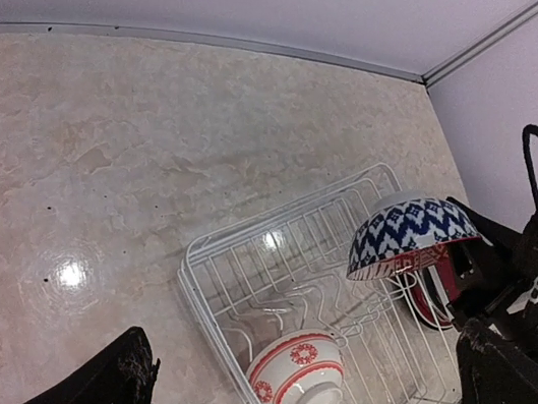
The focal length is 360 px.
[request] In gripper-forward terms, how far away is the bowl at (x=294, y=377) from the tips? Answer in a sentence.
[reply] Depth-wise, along the approach, the bowl at (x=294, y=377) lies in front of the fingers by 120mm.
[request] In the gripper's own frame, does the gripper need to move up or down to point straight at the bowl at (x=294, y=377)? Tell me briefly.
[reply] Move down.
